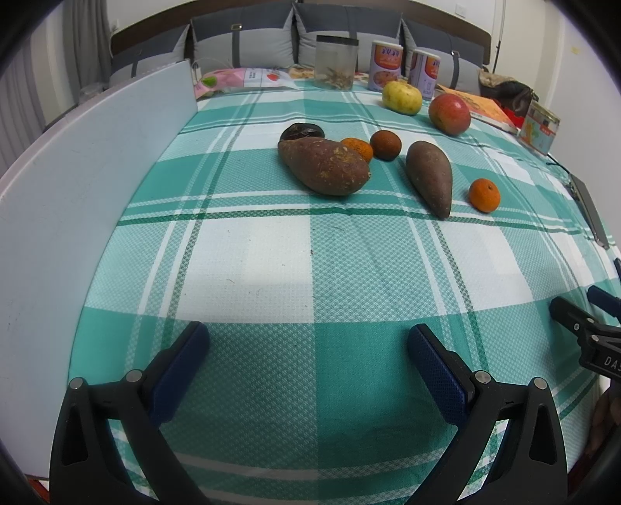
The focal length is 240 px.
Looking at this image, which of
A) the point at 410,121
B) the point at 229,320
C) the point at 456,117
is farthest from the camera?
the point at 410,121

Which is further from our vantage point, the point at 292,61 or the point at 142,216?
the point at 292,61

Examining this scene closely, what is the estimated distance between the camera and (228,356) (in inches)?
4.10

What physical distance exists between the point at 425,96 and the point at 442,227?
1.463 ft

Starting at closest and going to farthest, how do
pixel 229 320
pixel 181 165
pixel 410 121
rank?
pixel 229 320
pixel 181 165
pixel 410 121

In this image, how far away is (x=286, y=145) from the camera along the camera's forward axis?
0.178 metres

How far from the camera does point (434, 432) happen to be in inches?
3.08

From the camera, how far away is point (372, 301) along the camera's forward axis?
0.123 metres

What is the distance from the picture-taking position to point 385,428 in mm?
83

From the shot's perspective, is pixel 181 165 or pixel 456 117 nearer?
pixel 181 165

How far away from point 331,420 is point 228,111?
39.1 cm

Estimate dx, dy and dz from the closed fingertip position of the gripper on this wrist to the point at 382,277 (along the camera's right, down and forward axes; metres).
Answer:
(0.043, -0.023, 0.001)

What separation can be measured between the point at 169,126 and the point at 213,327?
27.2 centimetres

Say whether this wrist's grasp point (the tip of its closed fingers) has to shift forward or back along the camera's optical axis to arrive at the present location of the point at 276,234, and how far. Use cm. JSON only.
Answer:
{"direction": "forward", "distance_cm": 2.0}

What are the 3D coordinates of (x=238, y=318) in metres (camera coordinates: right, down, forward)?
(-0.036, 0.031, 0.116)

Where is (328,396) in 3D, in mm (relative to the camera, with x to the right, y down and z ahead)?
(9, 62, 93)

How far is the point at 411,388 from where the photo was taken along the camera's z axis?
0.308ft

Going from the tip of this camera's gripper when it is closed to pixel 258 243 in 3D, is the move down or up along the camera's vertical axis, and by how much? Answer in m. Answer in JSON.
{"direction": "up", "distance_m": 0.043}

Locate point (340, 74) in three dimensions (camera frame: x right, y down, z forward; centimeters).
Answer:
(6.5, -36.1, 37.0)

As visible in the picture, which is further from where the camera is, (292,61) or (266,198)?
(292,61)

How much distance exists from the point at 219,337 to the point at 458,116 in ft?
1.224

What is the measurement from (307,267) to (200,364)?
0.078 meters

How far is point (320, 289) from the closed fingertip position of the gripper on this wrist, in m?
0.019

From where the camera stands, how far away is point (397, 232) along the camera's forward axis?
0.153 metres

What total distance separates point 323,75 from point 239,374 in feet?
1.652

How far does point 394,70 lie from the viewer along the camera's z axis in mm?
352

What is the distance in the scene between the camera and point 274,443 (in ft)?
0.261
